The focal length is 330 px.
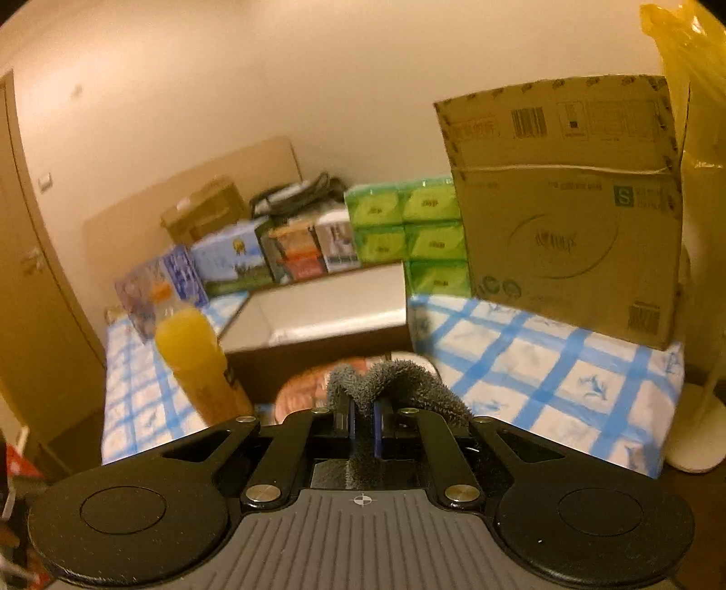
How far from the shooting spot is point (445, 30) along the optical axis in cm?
84.5

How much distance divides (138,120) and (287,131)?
93.6cm

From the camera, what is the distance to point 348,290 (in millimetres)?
708

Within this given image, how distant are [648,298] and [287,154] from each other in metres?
2.036

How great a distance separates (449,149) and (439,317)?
32.1 centimetres

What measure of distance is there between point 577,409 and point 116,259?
6.508ft

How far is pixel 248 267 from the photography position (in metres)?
1.045

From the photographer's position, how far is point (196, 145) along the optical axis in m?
1.597

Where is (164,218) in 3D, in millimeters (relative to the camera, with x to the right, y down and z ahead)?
(-1000, -488, 1466)

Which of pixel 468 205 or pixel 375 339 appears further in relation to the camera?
pixel 468 205

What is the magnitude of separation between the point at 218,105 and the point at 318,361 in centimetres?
187.9

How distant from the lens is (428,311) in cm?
69.0

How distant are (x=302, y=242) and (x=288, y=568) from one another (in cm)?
95.9

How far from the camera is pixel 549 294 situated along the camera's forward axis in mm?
523

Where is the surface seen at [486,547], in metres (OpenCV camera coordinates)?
(0.020, 0.037, 0.043)

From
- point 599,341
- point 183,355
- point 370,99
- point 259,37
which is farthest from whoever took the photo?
point 259,37

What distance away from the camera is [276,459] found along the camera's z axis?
71mm

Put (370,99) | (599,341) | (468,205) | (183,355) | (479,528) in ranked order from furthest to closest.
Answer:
(370,99)
(468,205)
(599,341)
(183,355)
(479,528)

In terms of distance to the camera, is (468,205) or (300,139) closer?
(468,205)

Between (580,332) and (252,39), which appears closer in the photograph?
(580,332)

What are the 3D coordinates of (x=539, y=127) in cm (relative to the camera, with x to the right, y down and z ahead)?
(25.2, -26.6, 38.3)

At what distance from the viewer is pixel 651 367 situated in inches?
14.26

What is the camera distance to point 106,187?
1.356 m
